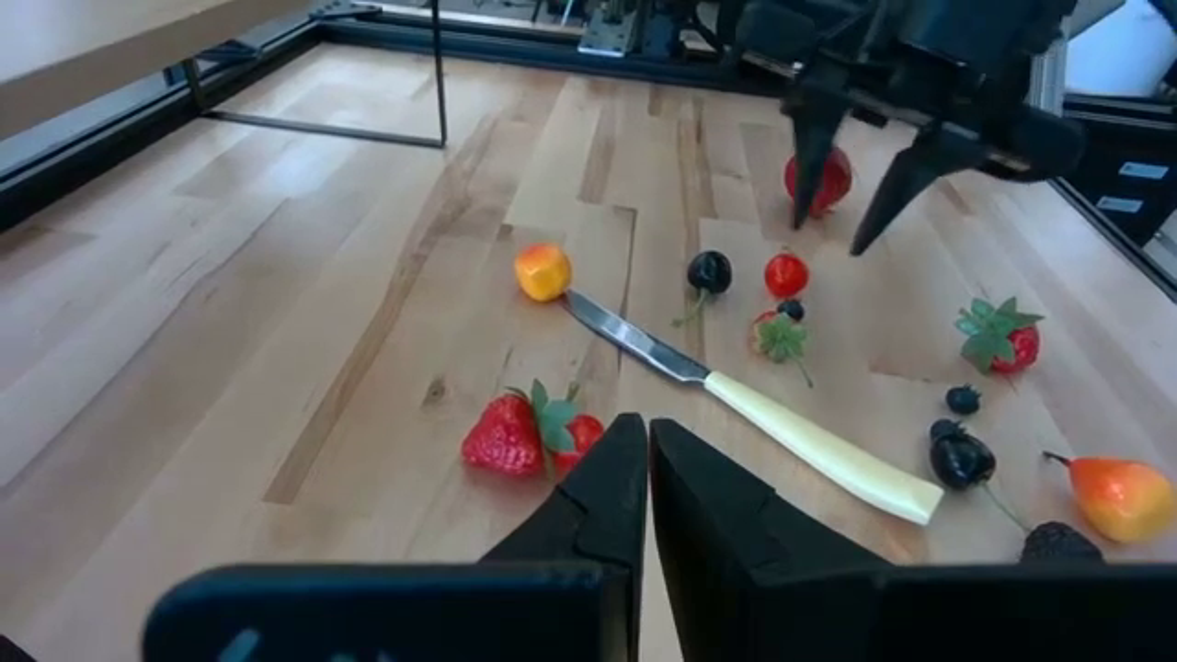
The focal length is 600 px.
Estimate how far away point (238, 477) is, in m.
0.232
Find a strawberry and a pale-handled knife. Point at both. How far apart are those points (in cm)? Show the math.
Strawberry: at (1003, 342), depth ~ 31.2 cm
Pale-handled knife: at (889, 488), depth ~ 24.2 cm
Offset in the image plane ~ 11.2 cm
Depth offset = 31.2 - 24.2 = 7.0 cm
Total distance = sqrt(offset in the image plane**2 + depth offset**2) = sqrt(11.2**2 + 7.0**2) = 13.2 cm
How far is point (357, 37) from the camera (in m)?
0.644
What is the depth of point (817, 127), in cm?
32.1
